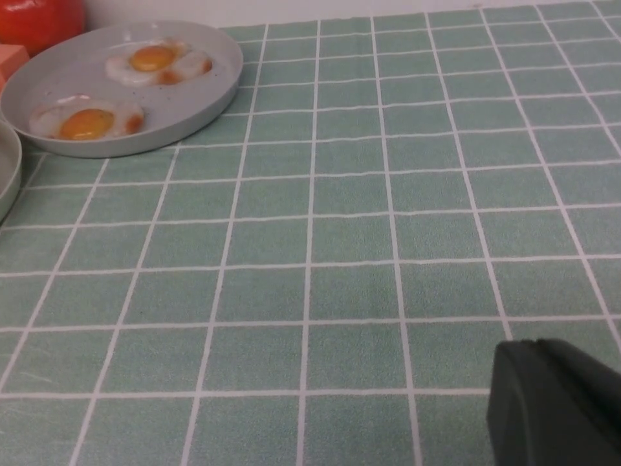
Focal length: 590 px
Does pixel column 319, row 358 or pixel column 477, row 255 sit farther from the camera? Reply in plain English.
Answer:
My answer is pixel column 477, row 255.
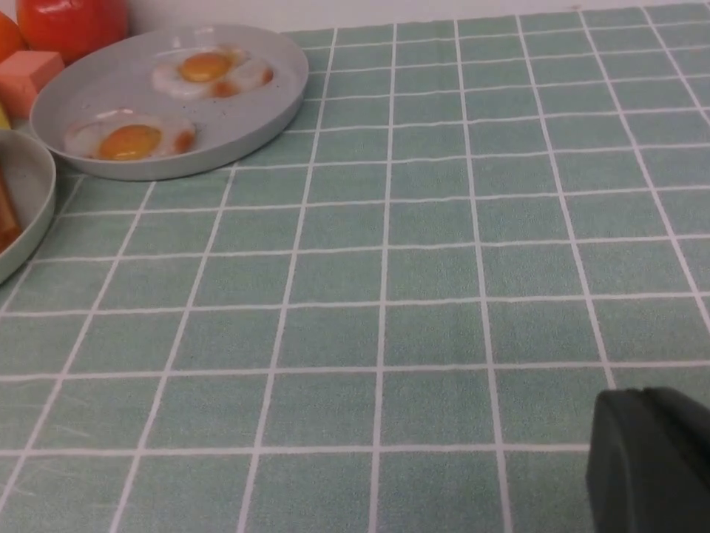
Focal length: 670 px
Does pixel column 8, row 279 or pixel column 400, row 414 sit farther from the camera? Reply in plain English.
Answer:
My answer is pixel column 8, row 279.
